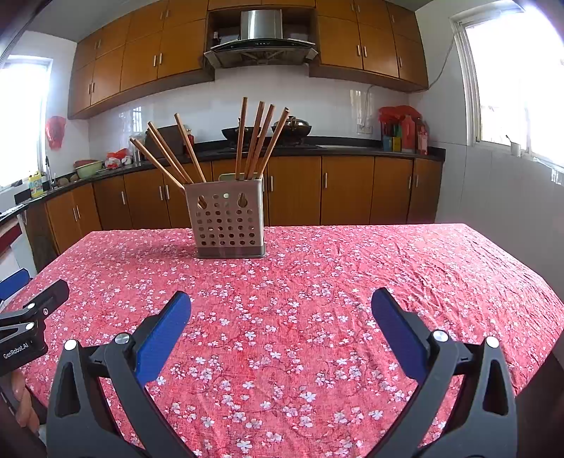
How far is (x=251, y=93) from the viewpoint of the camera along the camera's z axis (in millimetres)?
1738

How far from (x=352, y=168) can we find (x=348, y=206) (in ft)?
0.98

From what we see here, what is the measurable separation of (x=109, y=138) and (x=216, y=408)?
271.1 cm

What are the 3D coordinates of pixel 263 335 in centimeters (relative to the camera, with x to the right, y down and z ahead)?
(-2.1, 12.4, 23.3)

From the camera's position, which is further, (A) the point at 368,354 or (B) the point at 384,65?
(B) the point at 384,65

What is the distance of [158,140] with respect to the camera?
0.28 meters

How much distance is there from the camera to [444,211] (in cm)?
159.5

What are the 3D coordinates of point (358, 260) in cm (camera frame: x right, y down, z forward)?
(14.2, 5.9, 38.3)

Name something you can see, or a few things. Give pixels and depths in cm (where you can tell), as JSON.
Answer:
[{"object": "beige perforated rectangular utensil holder", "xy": [228, 220], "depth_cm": 37.2}, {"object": "long brown wooden chopsticks", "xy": [252, 140]}]

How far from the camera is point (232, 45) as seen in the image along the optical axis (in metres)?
1.18

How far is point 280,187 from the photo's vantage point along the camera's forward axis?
1.52 meters

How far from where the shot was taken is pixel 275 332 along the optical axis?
0.782 feet

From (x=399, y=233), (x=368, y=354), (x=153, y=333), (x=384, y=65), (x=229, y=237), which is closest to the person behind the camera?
(x=153, y=333)

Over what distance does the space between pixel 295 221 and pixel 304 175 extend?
0.35 metres

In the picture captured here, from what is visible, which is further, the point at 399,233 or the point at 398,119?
the point at 398,119

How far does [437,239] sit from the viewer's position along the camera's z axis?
455 mm

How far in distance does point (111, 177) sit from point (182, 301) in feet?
6.19

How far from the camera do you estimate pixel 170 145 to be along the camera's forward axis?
178.0 centimetres
